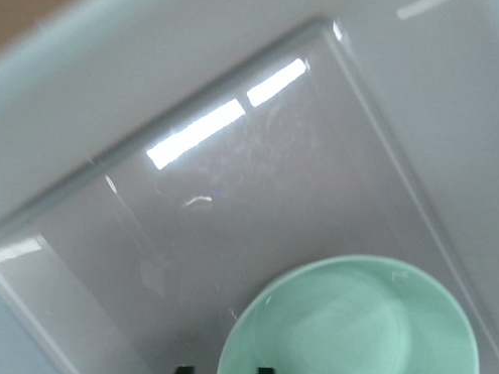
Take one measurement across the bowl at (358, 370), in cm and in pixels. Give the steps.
Real size: about 12.1 cm
Edges: (220, 361), (478, 362)
Size in the image = sqrt((478 - 220)^2 + (362 - 361)^2) = 258 px
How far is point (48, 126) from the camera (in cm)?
18.5
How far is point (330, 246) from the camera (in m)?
0.21
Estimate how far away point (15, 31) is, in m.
0.18
